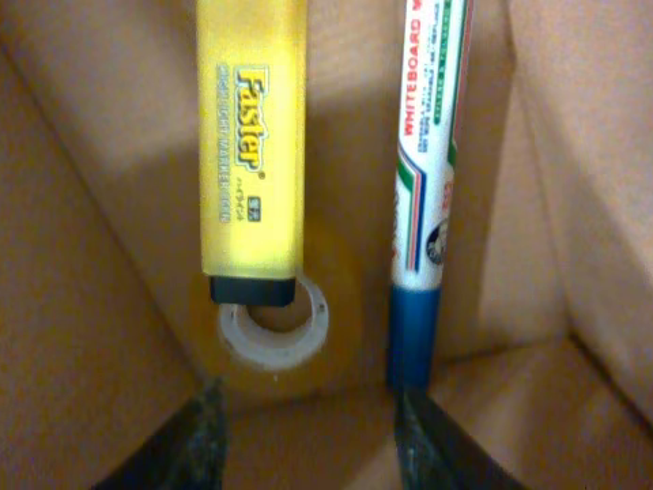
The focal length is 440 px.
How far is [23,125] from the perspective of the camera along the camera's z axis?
0.399ft

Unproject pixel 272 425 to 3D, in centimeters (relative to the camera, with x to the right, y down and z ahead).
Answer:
(-1.9, 6.3, 15.4)

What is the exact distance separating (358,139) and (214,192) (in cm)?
4.6

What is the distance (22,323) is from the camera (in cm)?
10.4

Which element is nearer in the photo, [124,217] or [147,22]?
[147,22]

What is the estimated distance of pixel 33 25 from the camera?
0.396ft

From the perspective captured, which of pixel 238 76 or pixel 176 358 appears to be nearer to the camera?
pixel 238 76

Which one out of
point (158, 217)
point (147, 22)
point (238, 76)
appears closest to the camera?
point (238, 76)

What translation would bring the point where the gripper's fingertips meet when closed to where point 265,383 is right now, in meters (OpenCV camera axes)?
(-0.019, 0.016, 0.065)

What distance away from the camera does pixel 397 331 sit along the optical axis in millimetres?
137

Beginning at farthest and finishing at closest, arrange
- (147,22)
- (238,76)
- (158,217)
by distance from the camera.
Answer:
1. (158,217)
2. (147,22)
3. (238,76)

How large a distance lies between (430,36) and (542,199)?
6.0 cm

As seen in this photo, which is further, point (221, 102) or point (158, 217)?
point (158, 217)

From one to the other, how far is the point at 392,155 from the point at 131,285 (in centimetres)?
9.4

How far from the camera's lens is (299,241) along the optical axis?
0.115m

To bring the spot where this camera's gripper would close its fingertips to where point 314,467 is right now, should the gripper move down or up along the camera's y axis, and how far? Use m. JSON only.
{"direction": "down", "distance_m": 0.033}

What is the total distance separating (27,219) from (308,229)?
78 millimetres

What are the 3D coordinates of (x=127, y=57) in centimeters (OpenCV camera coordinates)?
(-5.7, -5.3, 12.3)

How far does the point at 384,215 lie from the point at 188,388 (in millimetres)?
92

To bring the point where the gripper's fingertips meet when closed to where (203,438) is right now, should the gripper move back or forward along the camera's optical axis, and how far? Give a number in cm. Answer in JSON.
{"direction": "back", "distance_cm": 2.0}

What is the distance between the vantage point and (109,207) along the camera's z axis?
0.141m

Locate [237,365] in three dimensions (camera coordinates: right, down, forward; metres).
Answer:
(-0.032, 0.043, 0.157)

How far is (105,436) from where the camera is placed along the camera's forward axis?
0.384 ft

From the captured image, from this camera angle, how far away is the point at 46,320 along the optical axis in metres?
0.111

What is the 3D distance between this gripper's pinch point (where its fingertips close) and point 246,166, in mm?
56

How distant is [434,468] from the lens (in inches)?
2.65

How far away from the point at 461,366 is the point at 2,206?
0.144m
